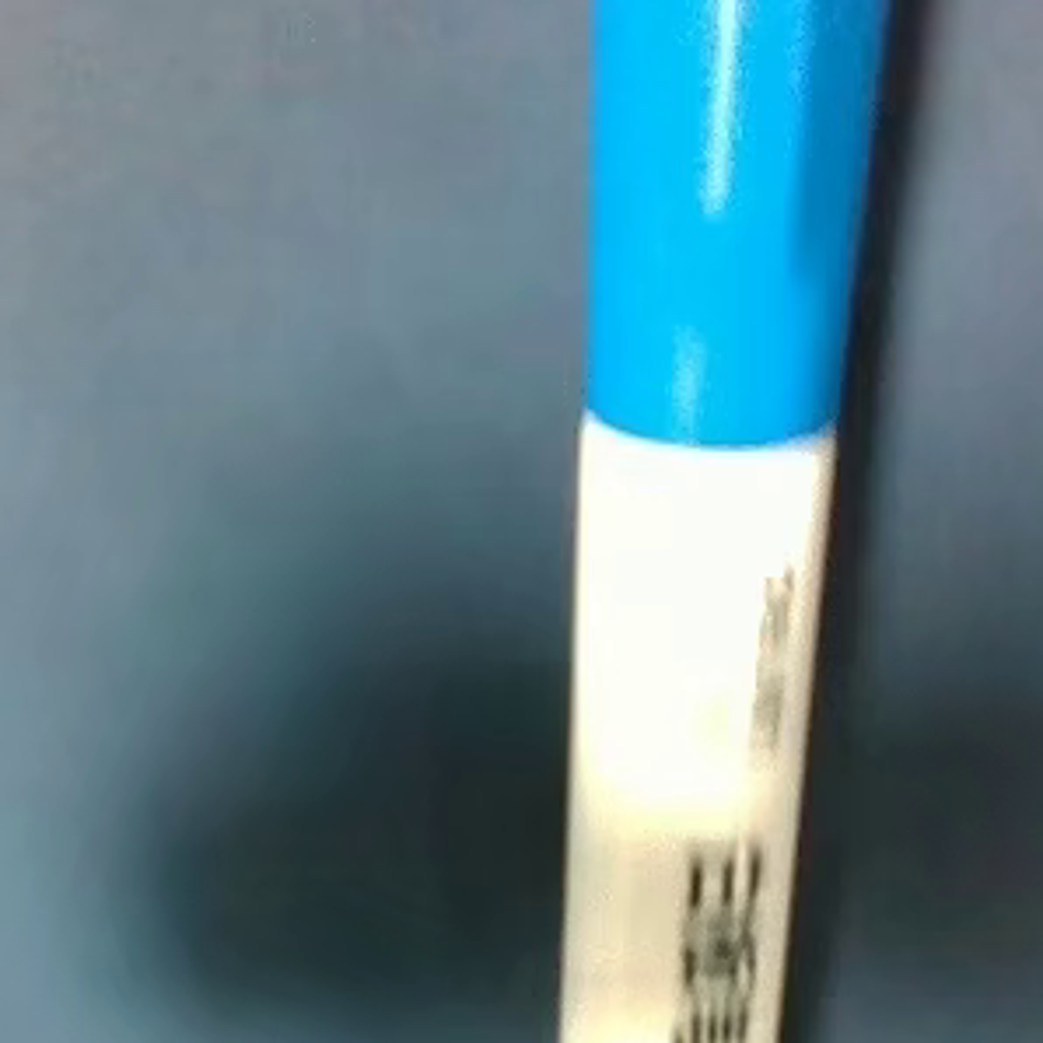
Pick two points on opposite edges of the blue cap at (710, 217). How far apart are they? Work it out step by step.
Actual span ≈ 1.5 cm
Endpoints: (594, 216), (860, 219)
Span in the image = √((860 − 594)² + (219 − 216)²) = 266 px
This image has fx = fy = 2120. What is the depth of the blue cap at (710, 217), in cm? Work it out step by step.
Distance = focal length × actual span / span in the image = 2120 × 1.5 / 266 = 12.0 cm
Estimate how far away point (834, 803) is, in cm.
15.3
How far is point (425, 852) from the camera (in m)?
0.16
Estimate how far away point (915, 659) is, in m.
0.15
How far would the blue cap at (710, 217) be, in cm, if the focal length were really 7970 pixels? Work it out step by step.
Distance = focal length × actual span / span in the image = 7970 × 1.5 / 266 = 44.9 cm
